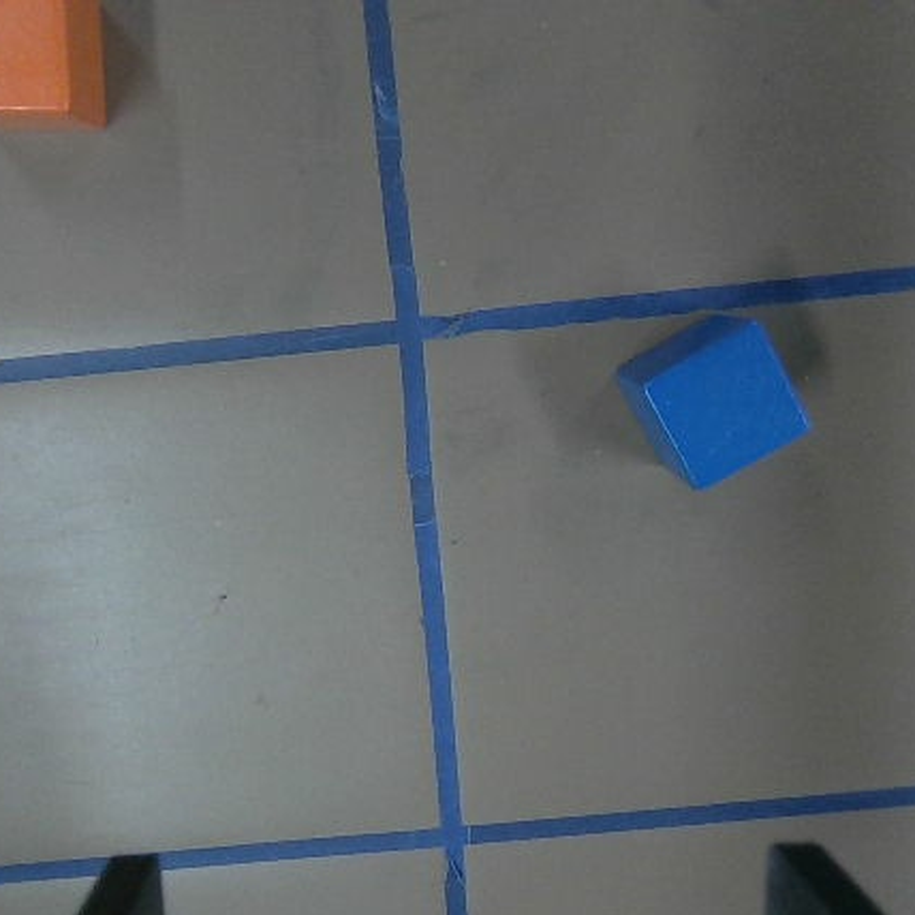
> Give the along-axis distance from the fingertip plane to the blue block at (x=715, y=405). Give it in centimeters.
About 22 centimeters, forward only.
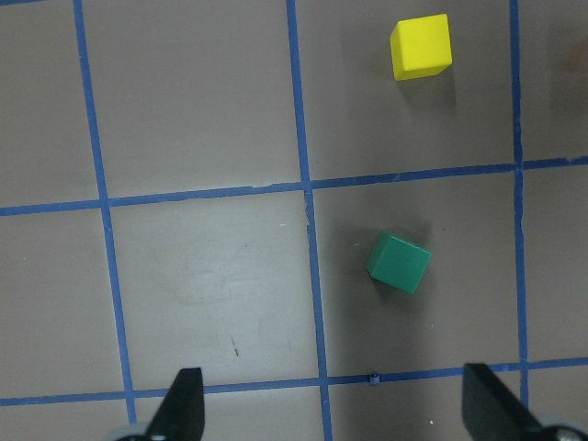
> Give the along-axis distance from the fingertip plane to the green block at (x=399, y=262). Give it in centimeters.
About 29 centimeters, forward only.
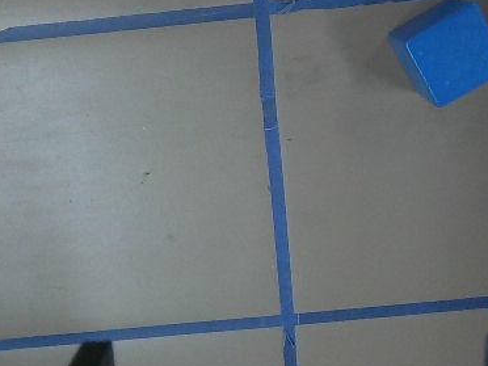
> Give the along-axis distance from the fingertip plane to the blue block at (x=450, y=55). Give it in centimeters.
About 22 centimeters, forward only.
